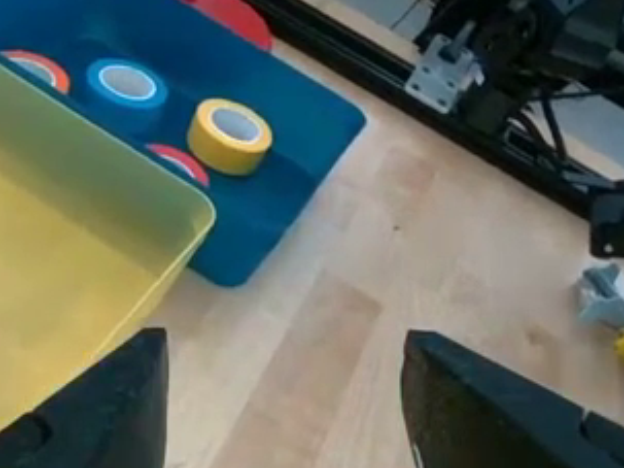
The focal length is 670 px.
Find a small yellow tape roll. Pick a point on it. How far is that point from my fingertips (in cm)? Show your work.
Where the fingertips would meet: pixel (281, 350), depth ~ 11.0 cm
Small yellow tape roll: pixel (229, 135), depth ~ 49.5 cm
Ahead = object depth - fingertip depth = 49.5 - 11.0 = 38.5 cm
Right of the fingertips ~ -0.3 cm
Down from the fingertips ~ -9.2 cm
Straight-line distance = sqrt(ahead**2 + right**2 + down**2) = sqrt(38.5**2 + (-0.3)**2 + (-9.2)**2) = 39.6 cm
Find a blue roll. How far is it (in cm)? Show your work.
Location: (128, 91)
Edges: (88, 84), (162, 109)
Span in pixels = sqrt((162 - 88)**2 + (109 - 84)**2) = 78 px
Real span ~ 5.6 cm
Depth = focal length * real span / span in pixels = 670 * 5.6 / 78 = 48.1 cm
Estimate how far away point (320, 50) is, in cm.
69.3
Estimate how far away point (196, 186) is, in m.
0.38
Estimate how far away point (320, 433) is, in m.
0.37
